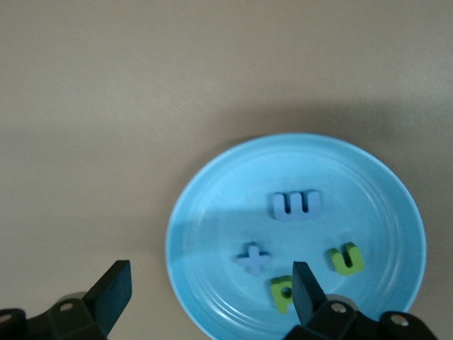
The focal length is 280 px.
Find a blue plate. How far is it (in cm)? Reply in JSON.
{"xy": [224, 214], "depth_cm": 23.5}
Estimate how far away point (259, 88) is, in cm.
21.6
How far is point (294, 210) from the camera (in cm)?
22.5
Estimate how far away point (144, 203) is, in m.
0.24
